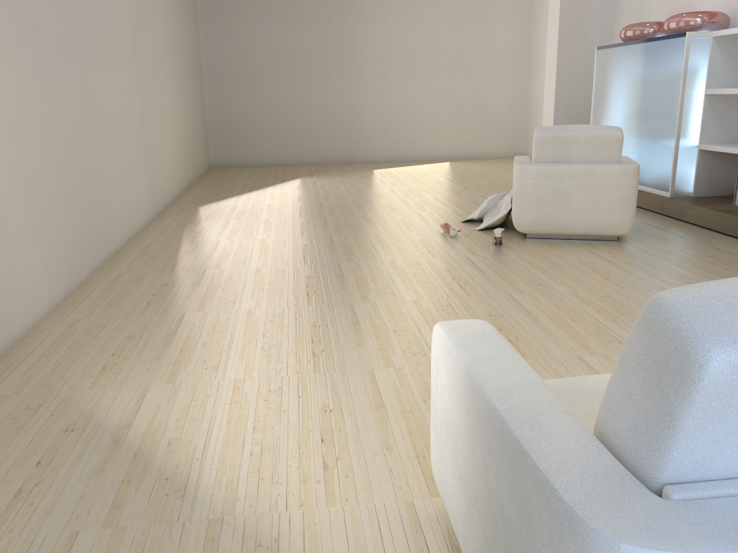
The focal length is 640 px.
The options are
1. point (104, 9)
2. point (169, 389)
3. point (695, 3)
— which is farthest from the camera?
point (695, 3)

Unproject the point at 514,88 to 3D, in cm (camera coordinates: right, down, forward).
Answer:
(248, -322, 1091)

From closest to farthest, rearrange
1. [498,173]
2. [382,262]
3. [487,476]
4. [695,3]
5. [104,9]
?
[487,476]
[382,262]
[104,9]
[695,3]
[498,173]

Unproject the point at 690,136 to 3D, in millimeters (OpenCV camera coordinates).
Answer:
(2807, -1225, 5587)

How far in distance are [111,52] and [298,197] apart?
273 cm

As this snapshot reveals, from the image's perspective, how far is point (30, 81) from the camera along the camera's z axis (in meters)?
3.37

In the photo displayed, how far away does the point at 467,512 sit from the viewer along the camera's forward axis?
4.38 ft

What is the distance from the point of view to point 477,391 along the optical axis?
121 cm

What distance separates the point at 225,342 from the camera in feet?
9.81

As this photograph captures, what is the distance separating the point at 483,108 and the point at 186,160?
5.29 m

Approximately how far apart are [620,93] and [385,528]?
5.95 m

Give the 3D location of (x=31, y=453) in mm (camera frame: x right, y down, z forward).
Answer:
(-1098, 575, 2078)

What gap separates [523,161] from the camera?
497cm

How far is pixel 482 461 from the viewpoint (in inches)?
47.3

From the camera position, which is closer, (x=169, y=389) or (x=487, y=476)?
(x=487, y=476)

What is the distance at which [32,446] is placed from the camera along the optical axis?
212 cm

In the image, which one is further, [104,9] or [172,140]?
[172,140]

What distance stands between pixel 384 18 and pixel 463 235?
652cm

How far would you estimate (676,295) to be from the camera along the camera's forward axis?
855 mm

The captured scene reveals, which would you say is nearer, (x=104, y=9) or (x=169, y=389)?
(x=169, y=389)

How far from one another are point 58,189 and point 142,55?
9.25 feet

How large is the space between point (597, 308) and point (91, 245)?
10.5 ft

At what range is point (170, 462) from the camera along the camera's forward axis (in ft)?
6.59
